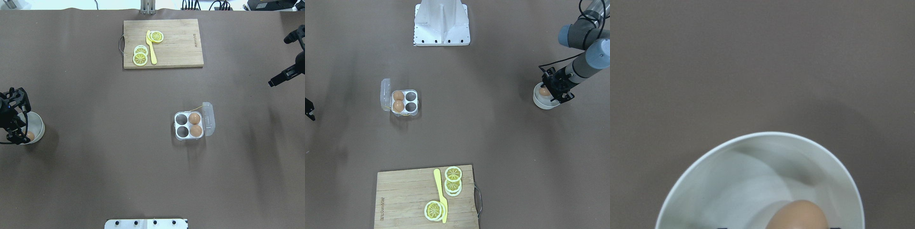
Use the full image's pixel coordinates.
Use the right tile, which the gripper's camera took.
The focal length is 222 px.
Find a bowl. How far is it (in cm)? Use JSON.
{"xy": [763, 135], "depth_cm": 13.9}
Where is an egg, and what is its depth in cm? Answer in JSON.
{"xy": [798, 215], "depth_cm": 14.6}
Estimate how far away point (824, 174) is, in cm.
15.4
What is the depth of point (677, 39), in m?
0.158
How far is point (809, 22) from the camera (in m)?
0.175
